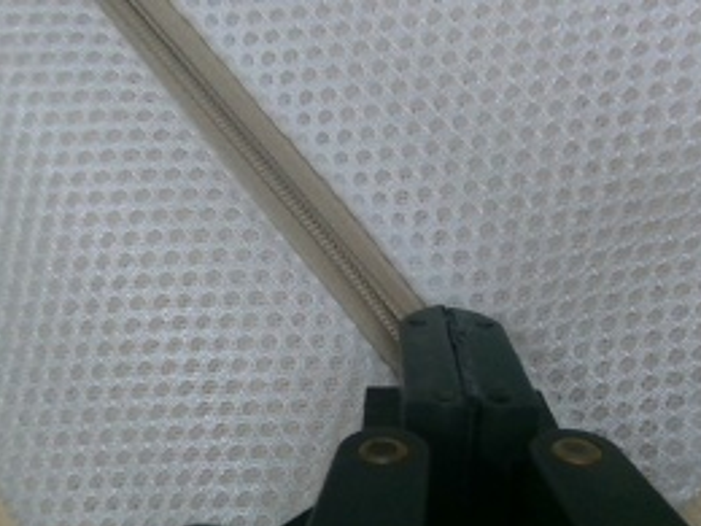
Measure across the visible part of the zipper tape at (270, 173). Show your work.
Actual size ≈ 1.3 cm
Edge pixels: (246, 187), (294, 147)
Apparent size = √((294 − 246)² + (187 − 147)²) = 62 px
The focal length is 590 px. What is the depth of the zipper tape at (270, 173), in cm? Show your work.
Depth = focal length × actual size ÷ apparent size = 590 × 1.3 ÷ 62 = 12.4 cm
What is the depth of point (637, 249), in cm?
11.0
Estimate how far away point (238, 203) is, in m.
0.119
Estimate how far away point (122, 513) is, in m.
0.115
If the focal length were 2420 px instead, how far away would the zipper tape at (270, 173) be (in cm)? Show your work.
Depth = focal length × actual size ÷ apparent size = 2420 × 1.3 ÷ 62 = 50.7 cm
